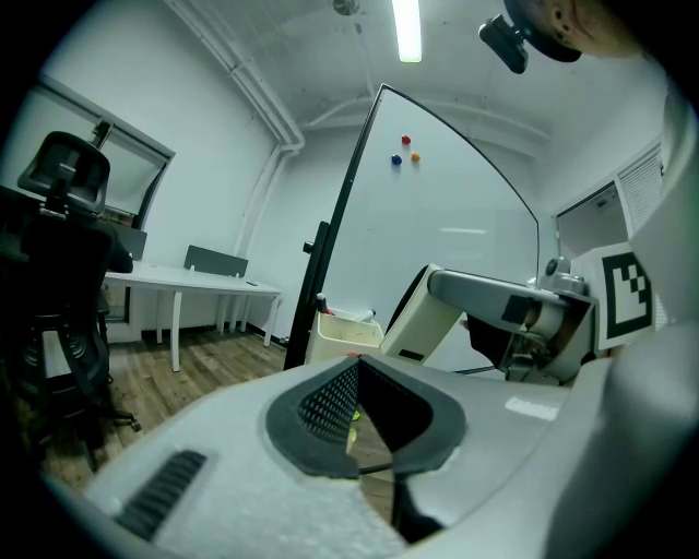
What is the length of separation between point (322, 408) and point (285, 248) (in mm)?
2177

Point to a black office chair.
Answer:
(64,176)

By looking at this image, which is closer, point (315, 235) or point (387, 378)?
point (387, 378)

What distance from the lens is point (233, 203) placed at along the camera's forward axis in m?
1.66

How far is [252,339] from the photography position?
194.7 cm

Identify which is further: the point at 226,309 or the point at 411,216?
the point at 226,309

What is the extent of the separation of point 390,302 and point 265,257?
7.078 ft

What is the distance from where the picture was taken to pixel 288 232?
6.654 feet

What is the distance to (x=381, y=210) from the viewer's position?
36.1cm

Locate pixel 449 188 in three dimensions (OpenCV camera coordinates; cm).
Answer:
(29.2, -27.0, 42.0)

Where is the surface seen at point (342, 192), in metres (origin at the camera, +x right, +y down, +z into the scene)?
(-0.022, -0.184, 0.333)

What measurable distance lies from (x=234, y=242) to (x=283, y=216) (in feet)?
2.43

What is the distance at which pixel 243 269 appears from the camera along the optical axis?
2.01m

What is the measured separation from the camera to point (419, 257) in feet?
1.28

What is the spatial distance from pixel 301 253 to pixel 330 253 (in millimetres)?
1753

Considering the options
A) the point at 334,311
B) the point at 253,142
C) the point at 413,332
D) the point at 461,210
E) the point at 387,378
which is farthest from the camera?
the point at 253,142

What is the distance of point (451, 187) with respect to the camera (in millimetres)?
423

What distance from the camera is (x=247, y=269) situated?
2.13 meters
